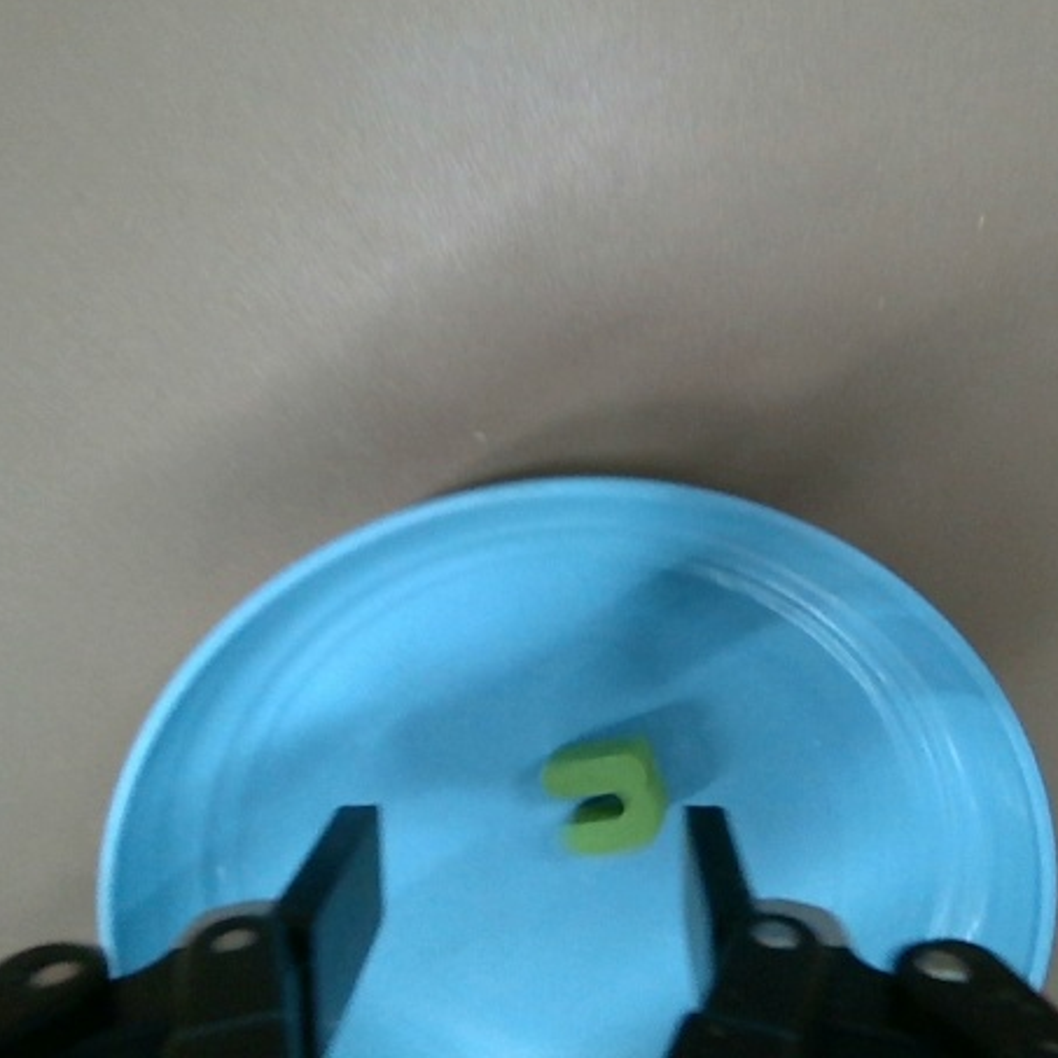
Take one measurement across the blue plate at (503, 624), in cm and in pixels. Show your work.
Real size ≈ 18.3 cm
Opposite edges: (124, 768), (1035, 768)
Size in pixels = 1035 - 124 = 911 px
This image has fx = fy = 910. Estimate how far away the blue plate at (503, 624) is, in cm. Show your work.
Distance from the camera = focal length · real size / size in pixels = 910 · 18.3 / 911 = 18.3 cm
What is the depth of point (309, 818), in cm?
19.9
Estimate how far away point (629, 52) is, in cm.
17.3
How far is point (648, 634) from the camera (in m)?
0.192
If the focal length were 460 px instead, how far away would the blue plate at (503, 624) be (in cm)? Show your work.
Distance from the camera = focal length · real size / size in pixels = 460 · 18.3 / 911 = 9.2 cm
